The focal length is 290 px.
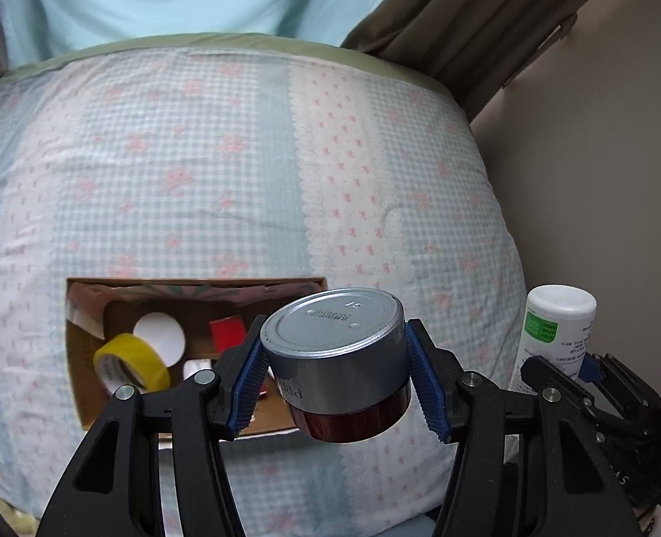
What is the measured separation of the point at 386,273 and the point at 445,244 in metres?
0.150

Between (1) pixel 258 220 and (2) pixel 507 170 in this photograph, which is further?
(2) pixel 507 170

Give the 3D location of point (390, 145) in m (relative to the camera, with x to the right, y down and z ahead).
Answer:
(0.120, -0.249, 0.532)

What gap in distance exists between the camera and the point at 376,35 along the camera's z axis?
1.880ft

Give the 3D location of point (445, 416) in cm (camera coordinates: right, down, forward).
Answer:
(3.0, 4.0, 6.4)

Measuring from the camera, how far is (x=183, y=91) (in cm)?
40.1

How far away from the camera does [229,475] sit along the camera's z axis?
0.306 metres

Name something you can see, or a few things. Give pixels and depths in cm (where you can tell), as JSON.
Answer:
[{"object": "beige wall", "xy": [617, 176]}, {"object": "silver can", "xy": [339, 357], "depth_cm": 8.0}, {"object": "box", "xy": [80, 385]}, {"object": "yellow tape roll", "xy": [131, 361], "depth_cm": 23.9}]

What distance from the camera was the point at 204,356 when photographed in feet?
1.123

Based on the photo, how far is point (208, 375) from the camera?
78mm

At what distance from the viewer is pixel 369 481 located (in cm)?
36.2

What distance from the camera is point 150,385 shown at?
0.248 metres

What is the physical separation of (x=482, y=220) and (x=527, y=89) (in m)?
0.502

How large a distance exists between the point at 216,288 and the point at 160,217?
0.167 metres

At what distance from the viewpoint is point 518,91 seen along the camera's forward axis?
61.4 cm

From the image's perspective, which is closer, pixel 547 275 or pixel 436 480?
pixel 436 480

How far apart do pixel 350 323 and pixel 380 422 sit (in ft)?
0.129

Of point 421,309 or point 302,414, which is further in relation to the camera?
point 421,309
